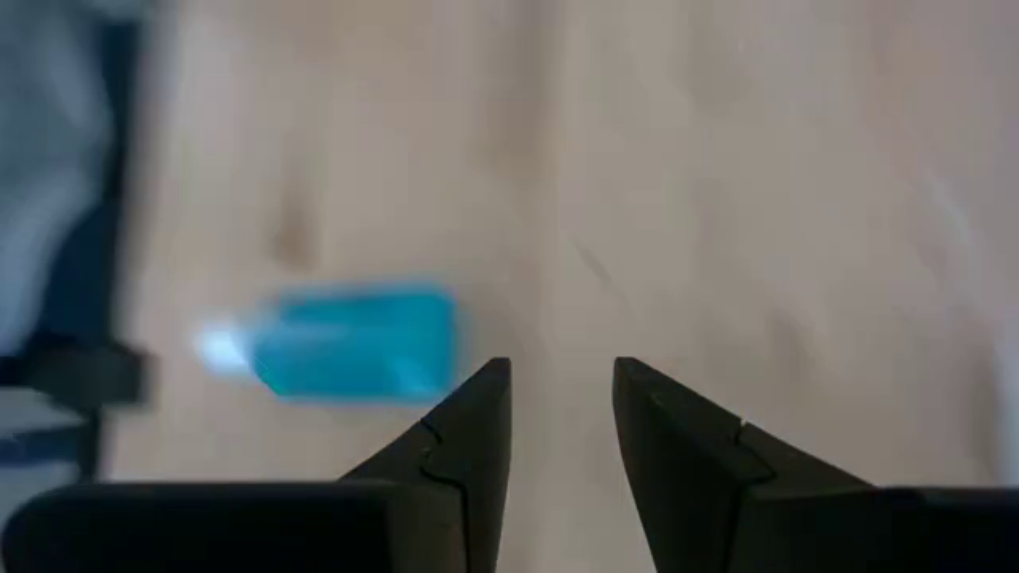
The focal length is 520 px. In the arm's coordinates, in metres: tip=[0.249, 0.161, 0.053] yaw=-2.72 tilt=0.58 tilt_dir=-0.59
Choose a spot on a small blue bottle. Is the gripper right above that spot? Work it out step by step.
Small blue bottle: pixel (344, 343)
Spot straight below the gripper: (604, 370)
Gap right in the image: about -0.083 m
Gap up in the image: about 0.008 m
Image right, in the arm's axes = (cos(yaw), sin(yaw)) = (cos(-2.72), sin(-2.72)) = (-0.912, -0.409)
Image up, in the arm's axes = (-sin(yaw), cos(yaw)) = (0.409, -0.912)
Move = gap right * image right + gap up * image up = -0.083 * (-0.912, -0.409) + 0.008 * (0.409, -0.912) = (0.079, 0.027) m
Goal = tip + move = (0.249, 0.161) + (0.079, 0.027) = (0.328, 0.188) m
Length of the move = sqrt(0.079^2 + 0.027^2) = 0.083 m
Lined up (within 0.02 m)? 0.083 >= 0.02, so no
